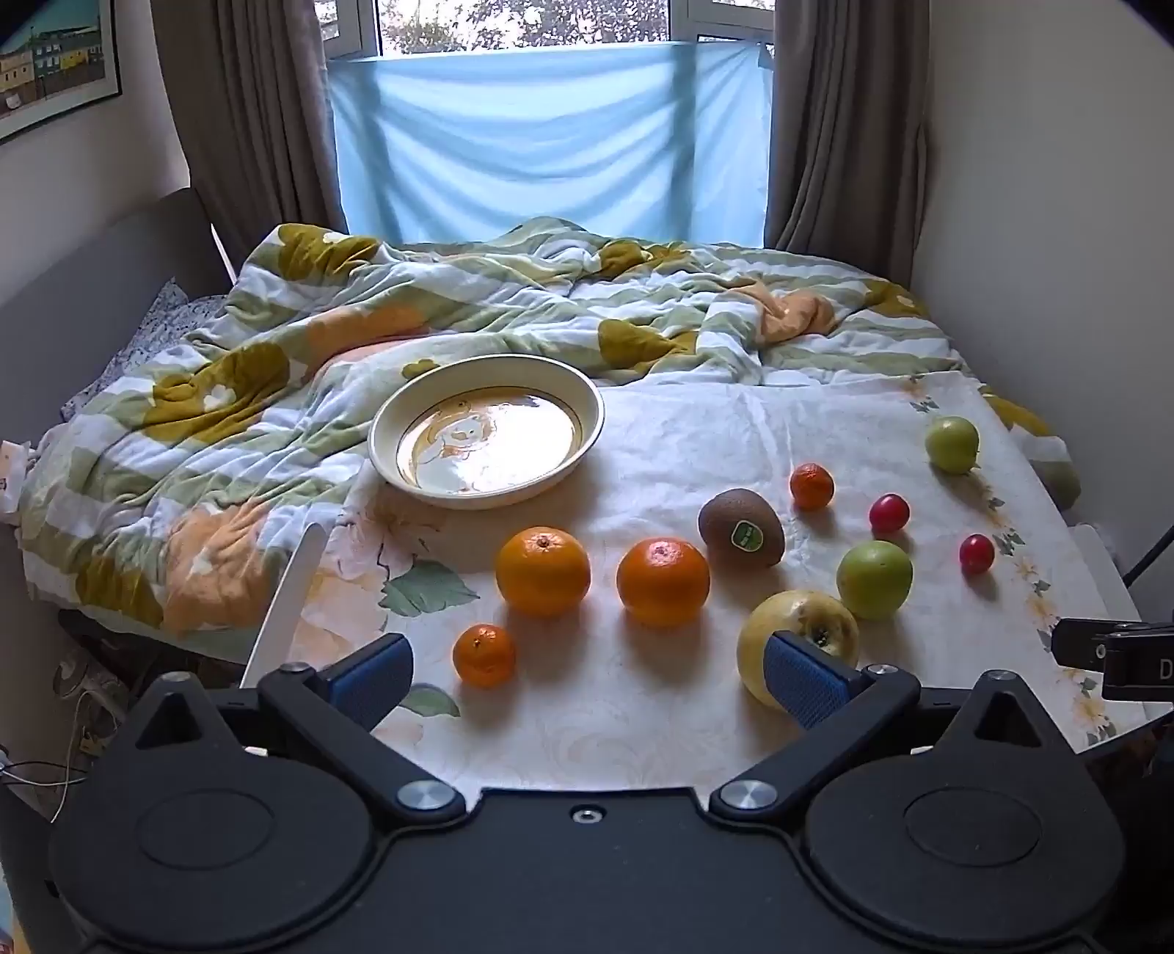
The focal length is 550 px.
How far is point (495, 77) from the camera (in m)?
1.17
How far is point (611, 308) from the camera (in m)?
1.05
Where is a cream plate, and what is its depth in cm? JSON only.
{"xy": [483, 432], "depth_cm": 47.1}
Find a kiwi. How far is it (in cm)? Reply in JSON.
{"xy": [739, 528], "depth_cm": 34.5}
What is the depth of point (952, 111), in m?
0.85
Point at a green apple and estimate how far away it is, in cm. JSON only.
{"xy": [874, 577], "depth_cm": 30.7}
